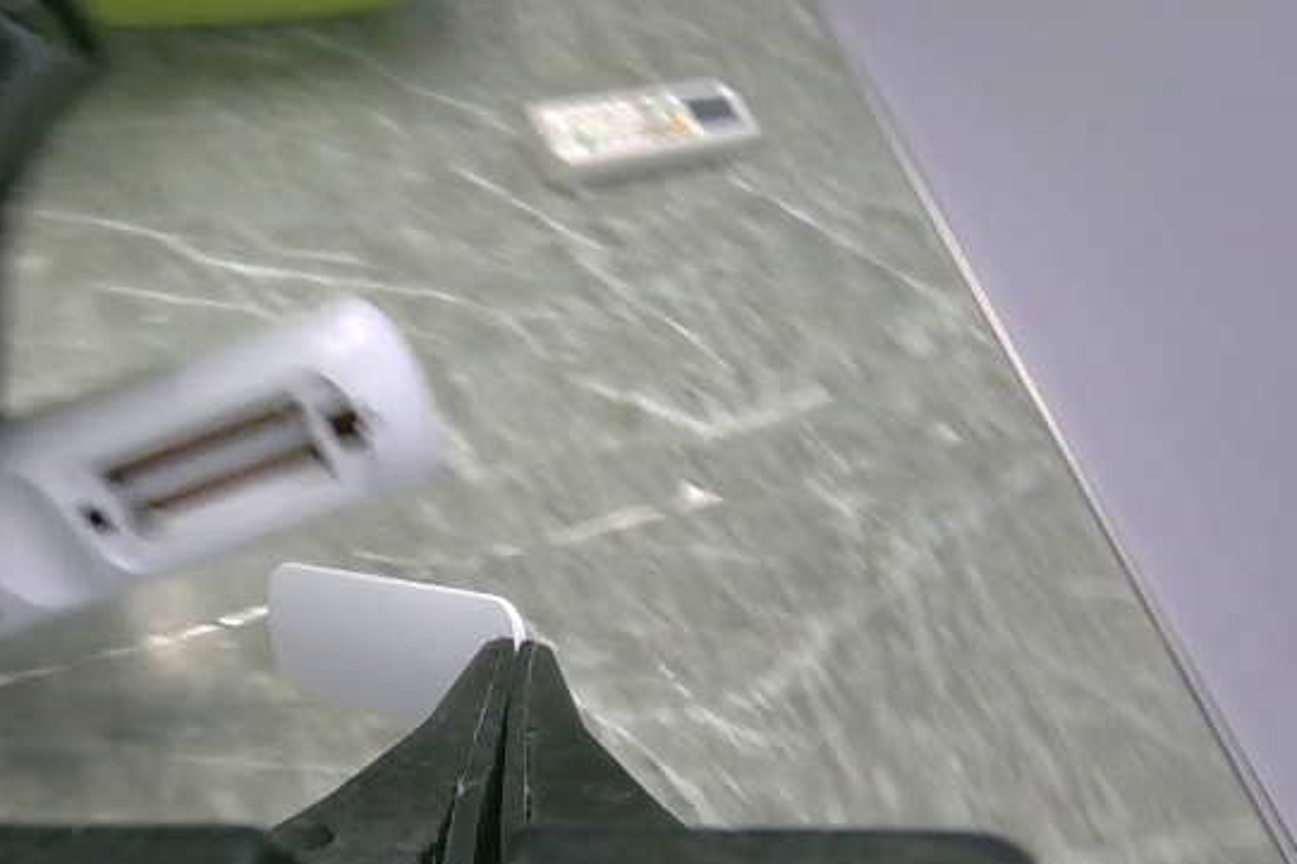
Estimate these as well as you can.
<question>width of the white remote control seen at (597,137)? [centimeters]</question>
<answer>4.5 centimeters</answer>
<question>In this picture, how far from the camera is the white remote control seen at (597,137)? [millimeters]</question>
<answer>483 millimeters</answer>
